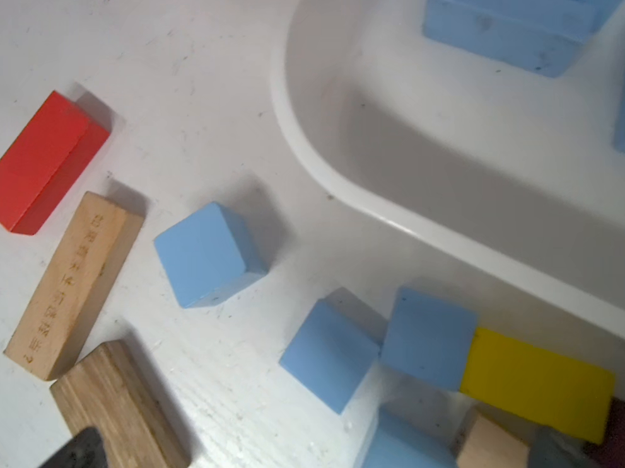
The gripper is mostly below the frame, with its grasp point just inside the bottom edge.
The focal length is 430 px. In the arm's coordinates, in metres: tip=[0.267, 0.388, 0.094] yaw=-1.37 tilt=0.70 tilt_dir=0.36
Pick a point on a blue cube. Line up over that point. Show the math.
Blue cube: pixel (331, 354)
Going straight down, the gripper lands at: (344, 395)
Offset right in the picture ≈ -0.005 m
Offset up in the picture ≈ 0.013 m
Picture right, in the arm's axes = (cos(yaw), sin(yaw)) = (cos(-1.37), sin(-1.37)) = (0.199, -0.980)
Picture up, in the arm's axes = (-sin(yaw), cos(yaw)) = (0.980, 0.199)
Move = offset right × picture right + offset up × picture up = -0.005 × (0.199, -0.980) + 0.013 × (0.980, 0.199) = (0.012, 0.007) m
New position = tip + move = (0.267, 0.388) + (0.012, 0.007) = (0.279, 0.395) m
Length of the move = √(0.012² + 0.007²) = 0.014 m
Lined up before moving (within 0.02 m)? 0.014 < 0.02, so yes
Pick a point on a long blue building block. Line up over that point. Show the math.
Long blue building block: pixel (504, 21)
Going straight down, the gripper lands at: (344, 395)
Offset right in the picture ≈ 0.064 m
Offset up in the picture ≈ 0.130 m
Picture right, in the arm's axes = (cos(yaw), sin(yaw)) = (cos(-1.37), sin(-1.37)) = (0.199, -0.980)
Picture up, in the arm's axes = (-sin(yaw), cos(yaw)) = (0.980, 0.199)
Move = offset right × picture right + offset up × picture up = 0.064 × (0.199, -0.980) + 0.130 × (0.980, 0.199) = (0.140, -0.037) m
New position = tip + move = (0.267, 0.388) + (0.140, -0.037) = (0.407, 0.351) m
Length of the move = √(0.140² + (-0.037)²) = 0.145 m
Lined up before moving (within 0.02 m)? 0.145 ≥ 0.02, so no
